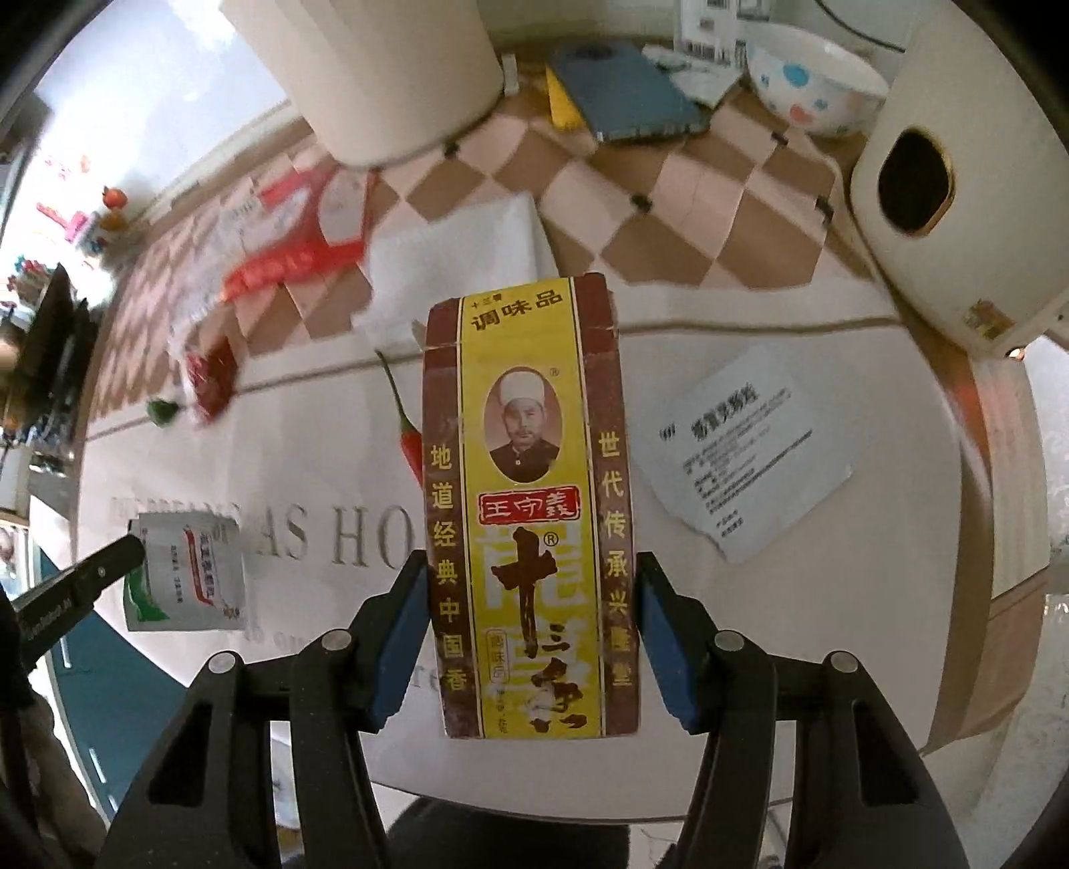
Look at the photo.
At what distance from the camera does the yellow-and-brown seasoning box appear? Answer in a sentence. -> The yellow-and-brown seasoning box lies at roughly 102 mm from the camera.
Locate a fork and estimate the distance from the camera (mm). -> I can't answer that: there isn't a fork in the photo.
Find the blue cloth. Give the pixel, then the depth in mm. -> The camera can't see the blue cloth from here.
